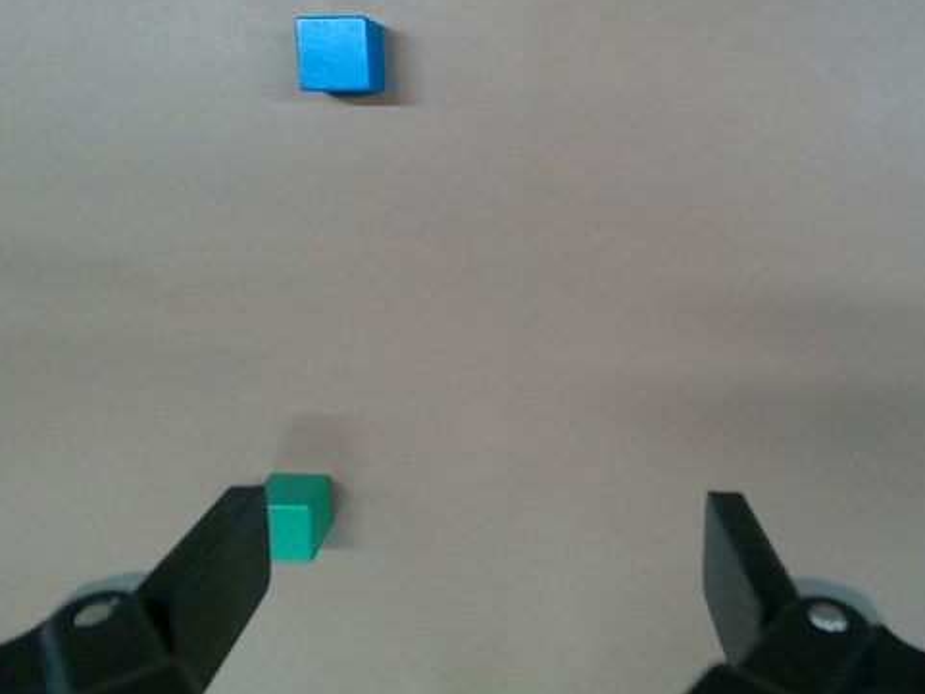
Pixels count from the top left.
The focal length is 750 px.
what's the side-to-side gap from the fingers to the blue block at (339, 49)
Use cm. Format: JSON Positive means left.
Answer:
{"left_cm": 12.4}
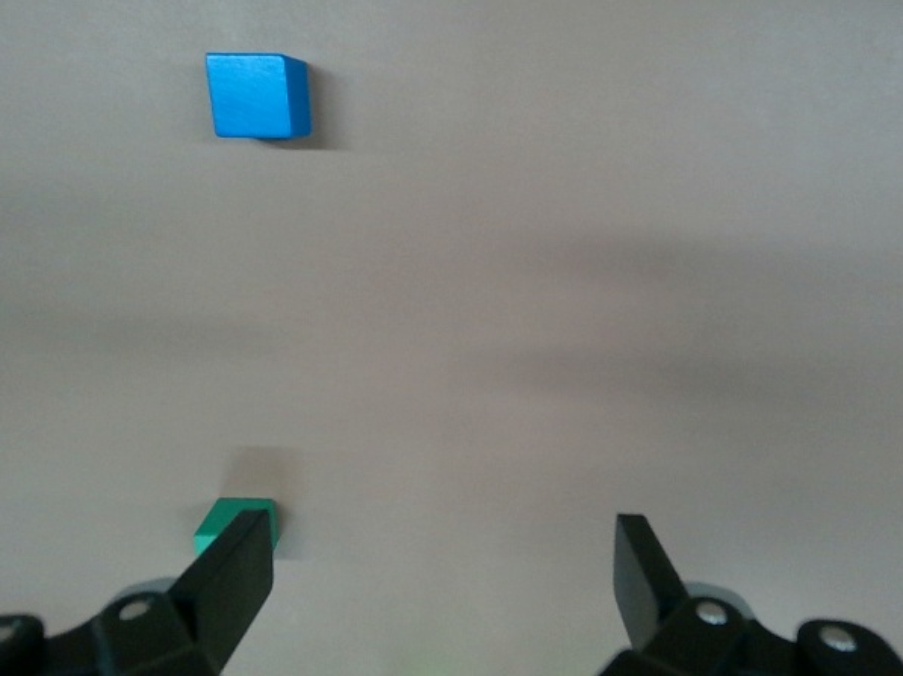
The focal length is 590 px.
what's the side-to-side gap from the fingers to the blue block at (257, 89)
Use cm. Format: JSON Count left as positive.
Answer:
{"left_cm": 13.0}
